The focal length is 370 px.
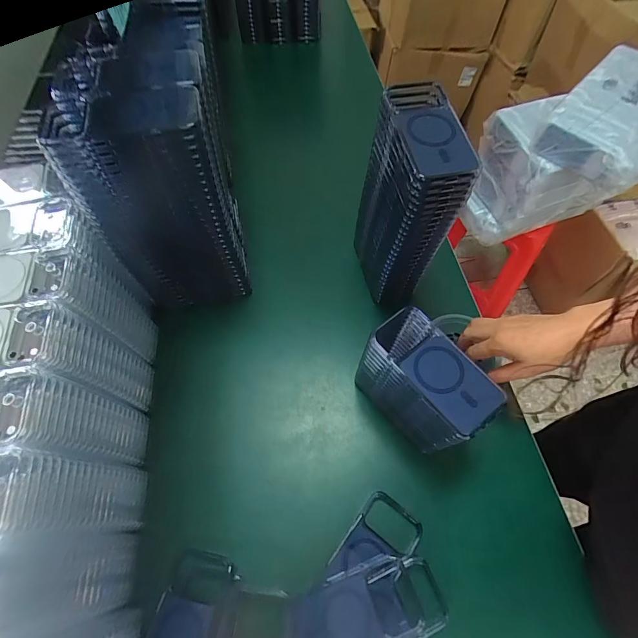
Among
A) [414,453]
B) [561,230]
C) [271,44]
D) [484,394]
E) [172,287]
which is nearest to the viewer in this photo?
[484,394]

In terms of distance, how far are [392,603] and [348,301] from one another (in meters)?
0.431

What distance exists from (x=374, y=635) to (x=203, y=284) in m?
0.525

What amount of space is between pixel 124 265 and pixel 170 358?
0.163 m

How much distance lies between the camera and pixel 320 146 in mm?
1010

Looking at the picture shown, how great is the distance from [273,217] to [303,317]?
68.0cm

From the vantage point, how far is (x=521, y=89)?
1.637 m

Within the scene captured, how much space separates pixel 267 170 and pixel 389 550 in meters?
0.977

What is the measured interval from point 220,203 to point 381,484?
1.426ft

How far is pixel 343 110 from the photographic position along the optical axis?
93.7 cm

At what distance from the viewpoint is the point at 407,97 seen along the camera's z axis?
0.462 m

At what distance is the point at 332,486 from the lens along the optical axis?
0.496 meters

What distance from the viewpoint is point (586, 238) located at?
131.0 centimetres

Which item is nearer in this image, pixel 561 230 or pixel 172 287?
pixel 172 287

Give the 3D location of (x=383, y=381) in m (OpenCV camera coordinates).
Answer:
(0.083, 0.079, 0.470)

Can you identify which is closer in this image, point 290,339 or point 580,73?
point 290,339

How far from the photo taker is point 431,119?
426 millimetres

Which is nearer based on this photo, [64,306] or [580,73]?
[64,306]

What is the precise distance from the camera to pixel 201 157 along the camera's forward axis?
424 millimetres

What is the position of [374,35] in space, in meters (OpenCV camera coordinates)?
(0.262, -1.349, 1.753)

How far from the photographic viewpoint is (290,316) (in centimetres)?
65.2

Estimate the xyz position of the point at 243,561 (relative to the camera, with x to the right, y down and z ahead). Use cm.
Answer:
(-9.2, 29.5, 44.9)

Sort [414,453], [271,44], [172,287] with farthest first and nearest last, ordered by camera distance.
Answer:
[271,44]
[172,287]
[414,453]
